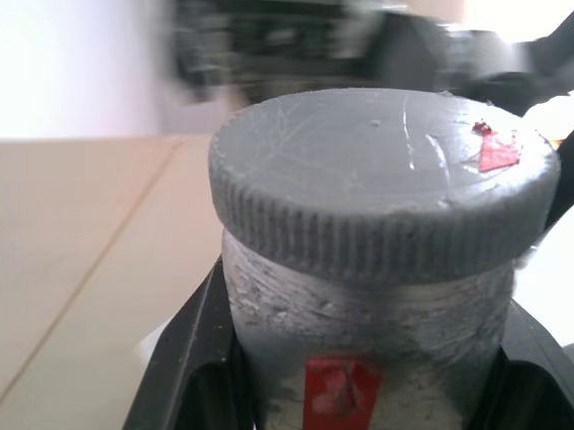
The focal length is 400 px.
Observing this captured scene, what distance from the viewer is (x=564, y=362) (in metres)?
0.058

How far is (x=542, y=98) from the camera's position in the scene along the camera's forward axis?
27.8cm

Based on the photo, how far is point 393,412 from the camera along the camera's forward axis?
5.7 centimetres

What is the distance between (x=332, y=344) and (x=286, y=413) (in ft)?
0.057

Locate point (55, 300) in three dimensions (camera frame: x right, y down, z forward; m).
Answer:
(-0.203, 0.075, 0.350)

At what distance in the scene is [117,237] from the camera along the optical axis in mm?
434

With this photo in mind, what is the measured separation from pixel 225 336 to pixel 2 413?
0.284 metres

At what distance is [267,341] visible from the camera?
57mm

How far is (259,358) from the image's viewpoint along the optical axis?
6.0 centimetres

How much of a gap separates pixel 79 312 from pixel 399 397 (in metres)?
0.343

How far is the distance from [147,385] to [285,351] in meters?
0.020

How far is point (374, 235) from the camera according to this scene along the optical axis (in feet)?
0.161

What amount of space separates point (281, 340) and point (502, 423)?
39 mm

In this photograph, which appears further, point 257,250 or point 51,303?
point 51,303

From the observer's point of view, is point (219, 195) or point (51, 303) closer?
point (219, 195)

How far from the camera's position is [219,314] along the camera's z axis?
66 mm

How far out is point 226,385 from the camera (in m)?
0.059

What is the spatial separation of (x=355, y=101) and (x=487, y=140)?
22mm

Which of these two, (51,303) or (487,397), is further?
(51,303)

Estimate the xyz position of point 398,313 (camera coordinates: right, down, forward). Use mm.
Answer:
(15, 13, 51)

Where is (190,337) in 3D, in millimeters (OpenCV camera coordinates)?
(-15, 19, 62)
